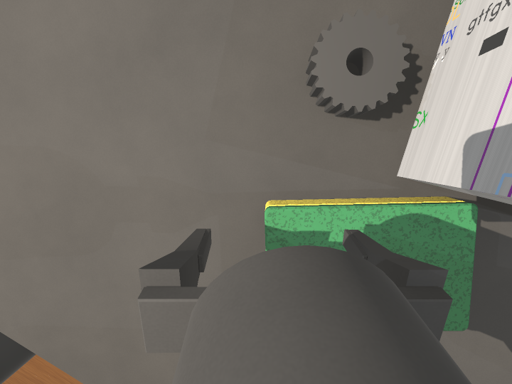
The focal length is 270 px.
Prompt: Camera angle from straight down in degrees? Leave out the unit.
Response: 9

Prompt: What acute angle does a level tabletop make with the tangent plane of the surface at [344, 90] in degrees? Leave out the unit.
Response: 0

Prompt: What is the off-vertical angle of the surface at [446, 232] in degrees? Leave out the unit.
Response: 90

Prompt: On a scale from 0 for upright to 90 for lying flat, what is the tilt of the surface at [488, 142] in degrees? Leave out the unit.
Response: 0

